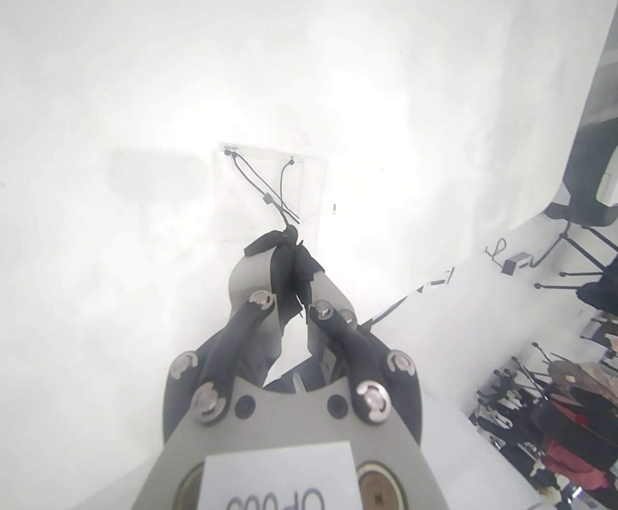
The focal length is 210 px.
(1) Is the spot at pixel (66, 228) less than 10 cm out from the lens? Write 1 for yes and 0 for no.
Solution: 0
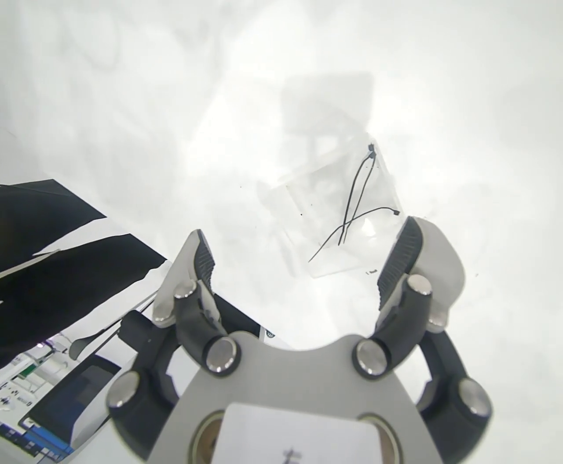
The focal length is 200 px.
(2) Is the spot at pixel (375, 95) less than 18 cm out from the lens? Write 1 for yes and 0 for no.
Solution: 1
